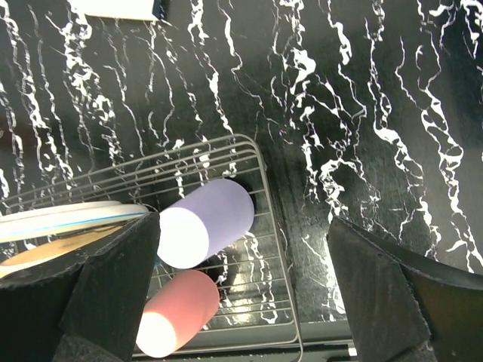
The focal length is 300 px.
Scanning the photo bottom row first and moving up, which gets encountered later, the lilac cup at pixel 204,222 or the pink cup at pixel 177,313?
The lilac cup.
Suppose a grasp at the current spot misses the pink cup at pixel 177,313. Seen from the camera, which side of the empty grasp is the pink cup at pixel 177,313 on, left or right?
Left.
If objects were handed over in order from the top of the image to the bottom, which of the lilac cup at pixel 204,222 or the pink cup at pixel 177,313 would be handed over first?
The lilac cup.
